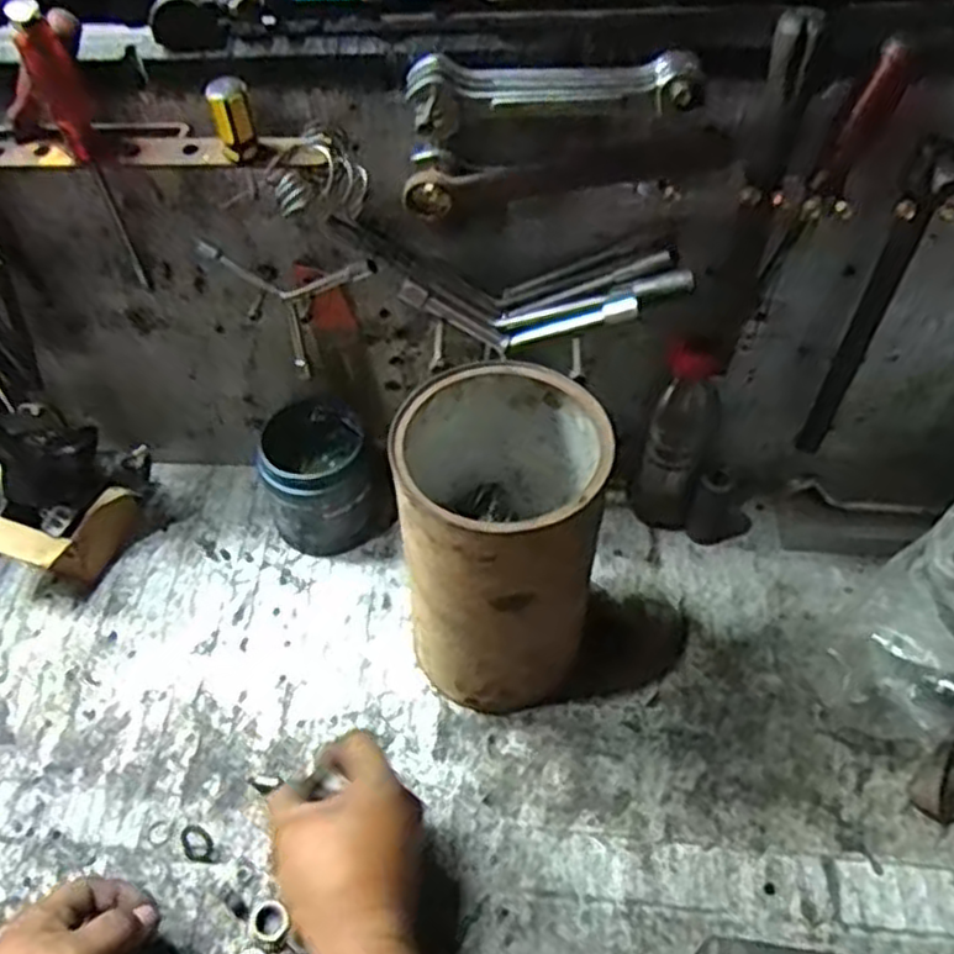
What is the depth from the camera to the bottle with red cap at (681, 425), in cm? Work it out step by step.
Edges: (708, 351), (649, 527)
True span across the view ≈ 14.4 cm
Span in the image = √((708 − 649)² + (527 − 351)²) = 186 px
Focal length ≈ 890 px
Distance = focal length × true span ÷ span in the image = 890 × 14.4 ÷ 186 = 68.9 cm
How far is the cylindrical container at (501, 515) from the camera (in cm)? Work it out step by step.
Edges: (490, 361), (535, 705)
True span across the view ≈ 23.6 cm
Span in the image = √((535 − 490)² + (705 − 361)²) = 347 px
Distance = focal length × true span ÷ span in the image = 890 × 23.6 ÷ 347 = 60.5 cm
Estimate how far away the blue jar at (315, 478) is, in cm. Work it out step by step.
Edges: (323, 397), (323, 558)
True span across the view ≈ 13.5 cm
Span in the image = 558 − 397 = 161 px
Distance = focal length × true span ÷ span in the image = 890 × 13.5 ÷ 161 = 74.6 cm
